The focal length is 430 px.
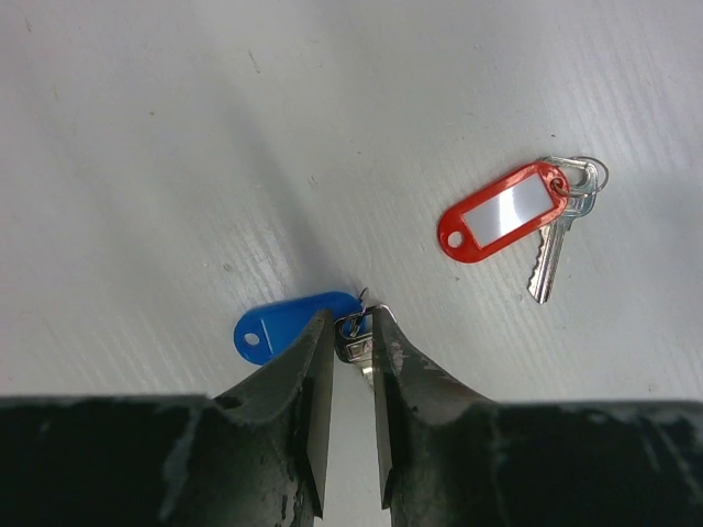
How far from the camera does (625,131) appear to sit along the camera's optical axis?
0.493 ft

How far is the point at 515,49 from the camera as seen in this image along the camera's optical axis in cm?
14.5

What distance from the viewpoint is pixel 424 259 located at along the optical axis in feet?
0.510

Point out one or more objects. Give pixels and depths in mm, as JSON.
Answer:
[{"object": "silver key", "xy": [355, 335], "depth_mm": 158}, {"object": "red-tagged key", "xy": [505, 214], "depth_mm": 151}, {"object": "blue tag", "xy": [279, 326], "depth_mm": 155}]

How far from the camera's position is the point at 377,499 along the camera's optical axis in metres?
0.171

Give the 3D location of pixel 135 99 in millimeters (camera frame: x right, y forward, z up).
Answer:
(-75, 143, 55)

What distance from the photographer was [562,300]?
6.29 inches

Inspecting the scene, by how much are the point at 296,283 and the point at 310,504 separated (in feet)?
0.287

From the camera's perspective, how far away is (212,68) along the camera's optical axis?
0.143 m

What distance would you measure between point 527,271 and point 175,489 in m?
0.149

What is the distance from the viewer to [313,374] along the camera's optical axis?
9.1 centimetres

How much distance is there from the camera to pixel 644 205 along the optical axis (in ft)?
0.508

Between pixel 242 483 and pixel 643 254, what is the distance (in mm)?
166

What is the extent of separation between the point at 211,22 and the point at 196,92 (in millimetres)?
23

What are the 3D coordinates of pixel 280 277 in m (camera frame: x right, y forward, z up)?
(-0.028, 0.155, -0.005)
